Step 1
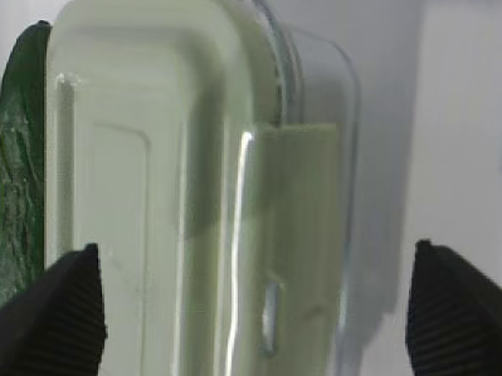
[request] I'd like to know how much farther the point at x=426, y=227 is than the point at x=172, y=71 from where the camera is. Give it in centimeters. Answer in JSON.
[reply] {"answer_cm": 2.8}
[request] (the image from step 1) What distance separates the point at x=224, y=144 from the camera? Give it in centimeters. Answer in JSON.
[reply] {"answer_cm": 13.4}
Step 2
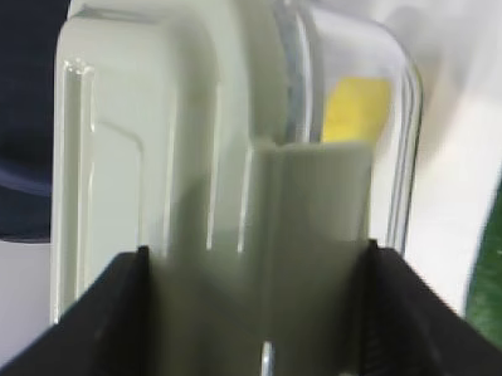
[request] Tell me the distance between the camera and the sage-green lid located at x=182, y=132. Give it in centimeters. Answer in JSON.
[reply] {"answer_cm": 10.2}
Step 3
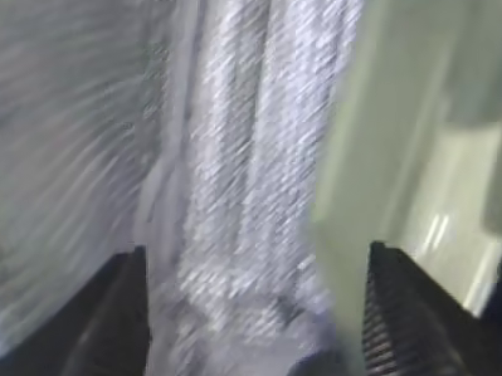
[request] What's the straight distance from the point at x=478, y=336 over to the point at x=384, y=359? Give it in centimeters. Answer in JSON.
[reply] {"answer_cm": 2.4}
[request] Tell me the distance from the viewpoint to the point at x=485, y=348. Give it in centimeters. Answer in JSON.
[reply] {"answer_cm": 8.3}
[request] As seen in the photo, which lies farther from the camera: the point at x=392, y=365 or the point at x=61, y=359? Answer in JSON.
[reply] {"answer": "point at x=392, y=365"}
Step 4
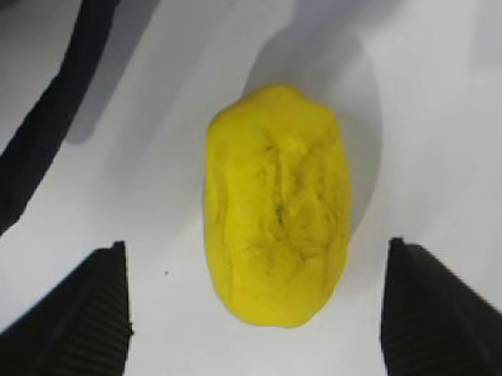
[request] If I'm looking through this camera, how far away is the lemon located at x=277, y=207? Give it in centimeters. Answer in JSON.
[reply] {"answer_cm": 17.1}
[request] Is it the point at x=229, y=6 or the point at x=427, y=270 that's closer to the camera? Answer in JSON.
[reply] {"answer": "point at x=427, y=270"}
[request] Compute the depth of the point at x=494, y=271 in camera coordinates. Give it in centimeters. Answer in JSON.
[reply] {"answer_cm": 20.2}
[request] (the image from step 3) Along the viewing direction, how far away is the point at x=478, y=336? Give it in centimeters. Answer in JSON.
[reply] {"answer_cm": 8.6}
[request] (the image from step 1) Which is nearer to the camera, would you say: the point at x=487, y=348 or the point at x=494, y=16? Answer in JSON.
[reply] {"answer": "point at x=487, y=348"}
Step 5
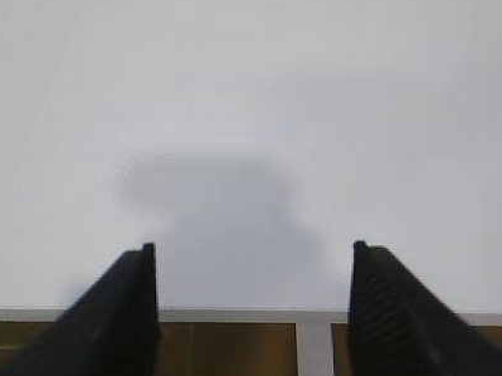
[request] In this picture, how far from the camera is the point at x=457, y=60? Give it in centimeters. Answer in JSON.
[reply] {"answer_cm": 43.7}
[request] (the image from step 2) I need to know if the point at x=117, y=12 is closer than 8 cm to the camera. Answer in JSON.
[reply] {"answer": false}
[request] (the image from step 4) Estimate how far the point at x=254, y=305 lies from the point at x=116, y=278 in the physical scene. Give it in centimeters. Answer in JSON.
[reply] {"answer_cm": 7.4}
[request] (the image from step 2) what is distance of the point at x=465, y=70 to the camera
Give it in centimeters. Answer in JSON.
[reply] {"answer_cm": 27.7}
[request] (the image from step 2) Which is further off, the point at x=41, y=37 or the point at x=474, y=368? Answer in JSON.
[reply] {"answer": "point at x=41, y=37"}
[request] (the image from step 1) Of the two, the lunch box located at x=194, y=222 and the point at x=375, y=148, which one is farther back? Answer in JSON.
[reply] {"answer": "point at x=375, y=148"}
